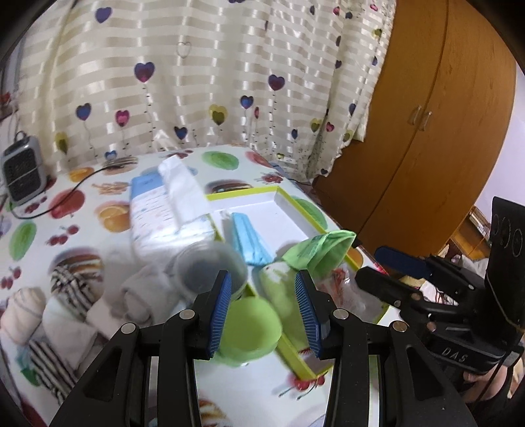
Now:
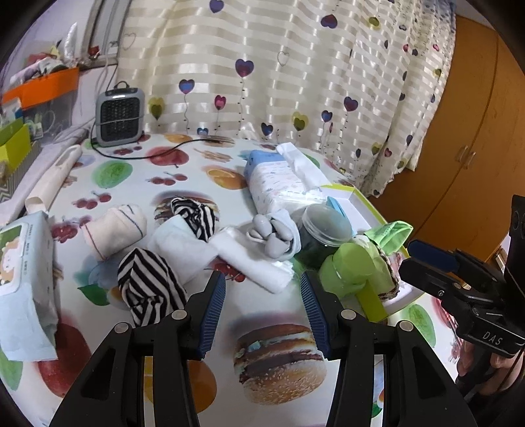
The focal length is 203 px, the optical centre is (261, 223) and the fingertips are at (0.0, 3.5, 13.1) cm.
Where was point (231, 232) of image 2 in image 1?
[104, 304]
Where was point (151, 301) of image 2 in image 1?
[54, 391]
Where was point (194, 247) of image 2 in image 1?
[69, 332]
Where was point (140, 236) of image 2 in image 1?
[39, 320]
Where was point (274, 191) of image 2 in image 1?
[139, 241]
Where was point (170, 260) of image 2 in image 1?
[57, 348]
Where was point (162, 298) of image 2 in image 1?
[59, 389]
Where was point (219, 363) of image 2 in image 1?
out of view
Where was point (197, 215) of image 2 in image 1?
[68, 293]
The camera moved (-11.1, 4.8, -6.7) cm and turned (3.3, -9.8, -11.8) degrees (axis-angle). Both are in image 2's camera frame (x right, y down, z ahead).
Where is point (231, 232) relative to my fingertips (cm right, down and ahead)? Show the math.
In image 1: (104, 304)
Lens distortion: too large to triangulate
Depth by eye ~ 24.2 cm
Right of the camera = (x - centre x) * depth / focal length = (231 - 261) * 24.2 / 203 = -3.6 cm
Down from the camera = (y - centre y) * depth / focal length = (232 - 223) * 24.2 / 203 = 1.1 cm
Offset = (right, down, depth) - fingertips = (-3.6, 1.1, 24.2) - (0.0, 3.5, 13.1) = (-3.6, -2.4, 11.1) cm
Between the fingers? no
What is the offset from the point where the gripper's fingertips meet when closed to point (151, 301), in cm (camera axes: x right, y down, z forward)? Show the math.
In image 1: (54, 391)
Lens distortion: too large to triangulate
Depth by eye ~ 14.2 cm
Right of the camera ~ -9.2 cm
Down from the camera ~ 6.5 cm
Offset = (right, down, depth) - fingertips = (-9.2, 6.5, 14.2) - (0.0, 3.5, 13.1) = (-9.2, 3.0, 1.1) cm
Between the fingers? no
